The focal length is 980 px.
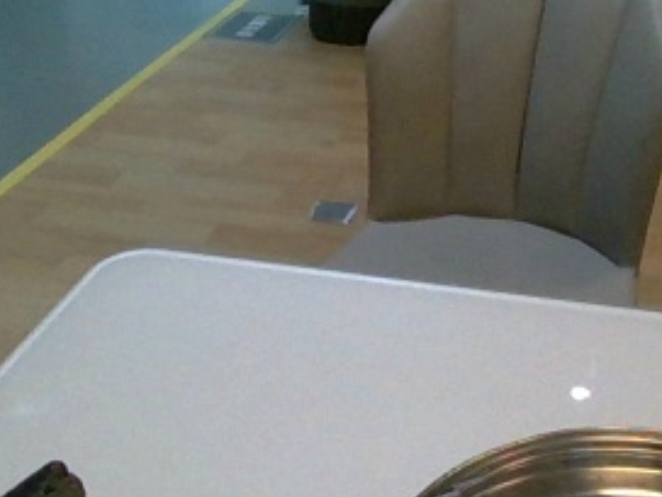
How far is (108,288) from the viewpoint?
2.763 feet

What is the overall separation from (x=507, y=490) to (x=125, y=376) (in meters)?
0.402

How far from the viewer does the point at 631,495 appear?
1.335 ft

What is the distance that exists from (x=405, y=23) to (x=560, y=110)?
27.7cm

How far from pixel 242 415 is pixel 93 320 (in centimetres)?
18.1

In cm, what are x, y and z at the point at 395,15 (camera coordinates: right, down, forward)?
(9.9, -35.0, 148.5)

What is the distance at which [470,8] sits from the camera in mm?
1507

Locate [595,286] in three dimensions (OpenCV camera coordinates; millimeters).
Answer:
(394, 56, 1426)

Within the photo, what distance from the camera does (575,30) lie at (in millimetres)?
1460

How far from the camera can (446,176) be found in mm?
1615

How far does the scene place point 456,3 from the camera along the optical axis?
1505 millimetres

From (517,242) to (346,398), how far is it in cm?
90.5

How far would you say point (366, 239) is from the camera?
1568mm

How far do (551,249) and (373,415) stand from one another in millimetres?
907

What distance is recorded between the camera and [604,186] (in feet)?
4.854

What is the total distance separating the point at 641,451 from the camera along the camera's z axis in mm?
417

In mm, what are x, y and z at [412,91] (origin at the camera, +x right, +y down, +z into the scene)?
(129, -244, 1532)
